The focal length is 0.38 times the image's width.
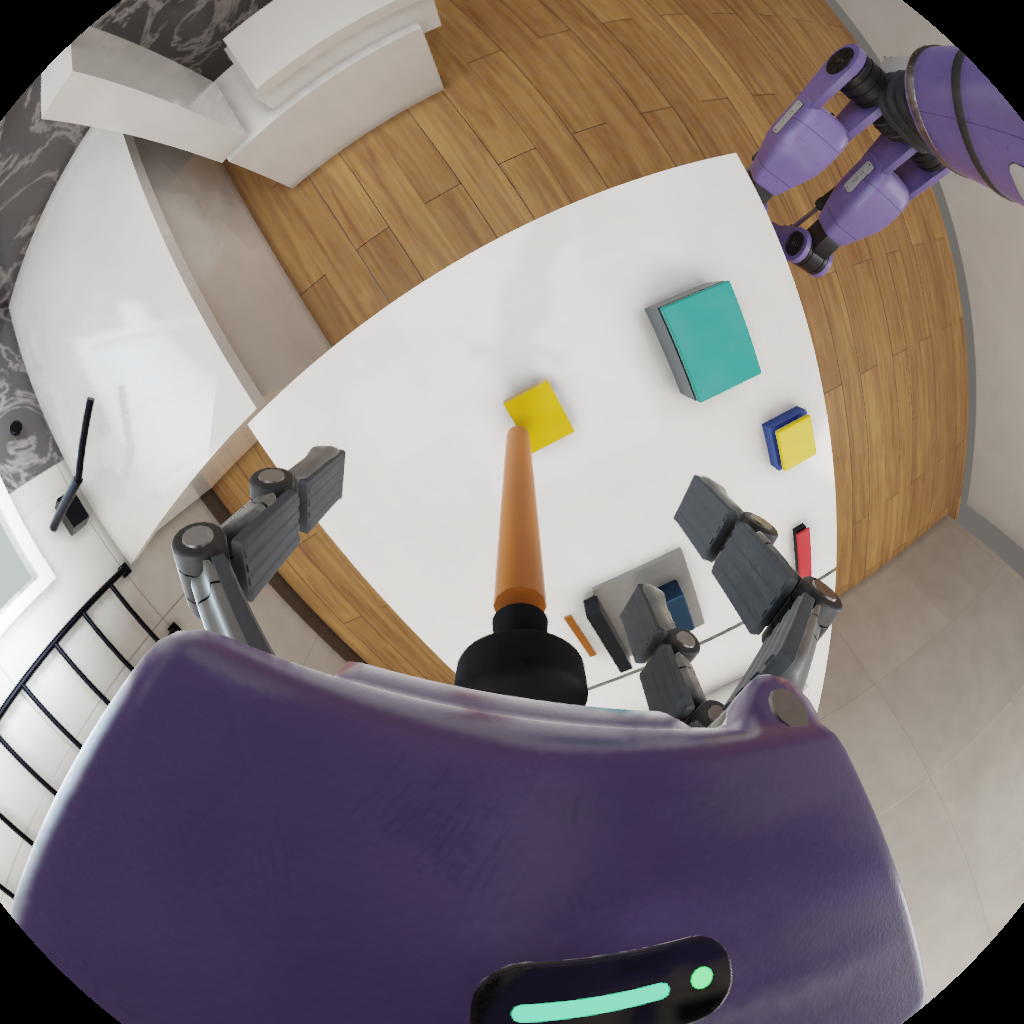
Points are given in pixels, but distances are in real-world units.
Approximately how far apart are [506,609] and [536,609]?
0.011 m

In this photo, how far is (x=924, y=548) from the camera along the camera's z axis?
1.389 metres

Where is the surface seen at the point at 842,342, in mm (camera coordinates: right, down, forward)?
(1304, -669, 1033)

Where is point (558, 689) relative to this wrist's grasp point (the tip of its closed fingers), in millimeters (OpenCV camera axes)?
(16, 52, -40)

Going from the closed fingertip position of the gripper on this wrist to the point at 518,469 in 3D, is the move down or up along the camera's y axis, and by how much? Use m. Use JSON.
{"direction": "up", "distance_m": 0.029}

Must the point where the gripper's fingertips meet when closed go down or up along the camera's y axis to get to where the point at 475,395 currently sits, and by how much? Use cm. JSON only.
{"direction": "up", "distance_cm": 12.2}

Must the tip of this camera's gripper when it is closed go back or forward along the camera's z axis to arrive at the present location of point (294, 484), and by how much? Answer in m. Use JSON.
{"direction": "back", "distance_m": 0.037}

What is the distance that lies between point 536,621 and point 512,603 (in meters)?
0.020

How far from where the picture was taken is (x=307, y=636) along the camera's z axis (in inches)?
62.01

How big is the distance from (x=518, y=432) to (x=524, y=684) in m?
0.261

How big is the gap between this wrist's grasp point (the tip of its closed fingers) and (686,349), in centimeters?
27.7

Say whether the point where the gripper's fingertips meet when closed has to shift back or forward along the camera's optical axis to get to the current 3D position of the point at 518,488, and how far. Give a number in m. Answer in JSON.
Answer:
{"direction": "forward", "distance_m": 0.086}

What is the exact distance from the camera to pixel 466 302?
343 mm

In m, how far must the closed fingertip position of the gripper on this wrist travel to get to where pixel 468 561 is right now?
0.350

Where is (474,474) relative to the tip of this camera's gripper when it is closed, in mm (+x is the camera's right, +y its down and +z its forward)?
(-40, -43, 284)

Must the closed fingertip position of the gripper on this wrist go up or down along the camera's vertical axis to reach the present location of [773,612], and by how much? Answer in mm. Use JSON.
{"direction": "down", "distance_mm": 26}

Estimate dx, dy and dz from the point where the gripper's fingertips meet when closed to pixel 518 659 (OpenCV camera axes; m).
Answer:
(0.004, 0.041, -0.042)

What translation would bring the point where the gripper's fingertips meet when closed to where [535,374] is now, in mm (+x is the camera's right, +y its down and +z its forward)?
(26, -141, 231)

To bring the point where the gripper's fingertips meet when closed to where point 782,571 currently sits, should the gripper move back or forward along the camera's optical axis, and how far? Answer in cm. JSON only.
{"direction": "back", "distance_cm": 6.4}

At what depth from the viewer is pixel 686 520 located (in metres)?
0.136
